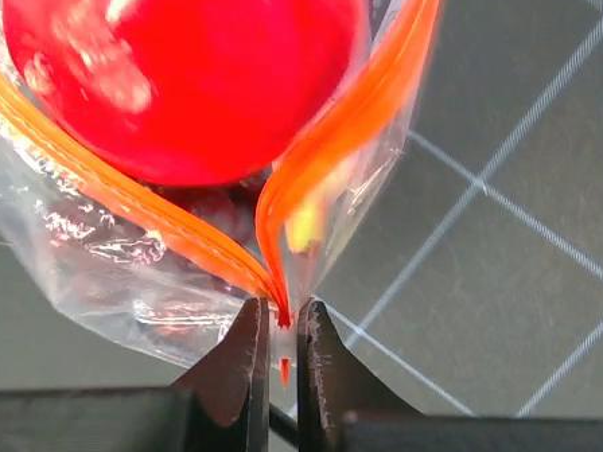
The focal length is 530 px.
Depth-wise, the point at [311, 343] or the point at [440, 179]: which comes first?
The point at [311, 343].
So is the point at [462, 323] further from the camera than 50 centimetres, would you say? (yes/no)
No.
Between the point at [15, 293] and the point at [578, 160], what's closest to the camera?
The point at [578, 160].
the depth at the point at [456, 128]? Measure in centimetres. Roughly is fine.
29 centimetres.
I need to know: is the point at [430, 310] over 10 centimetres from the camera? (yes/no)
Yes.
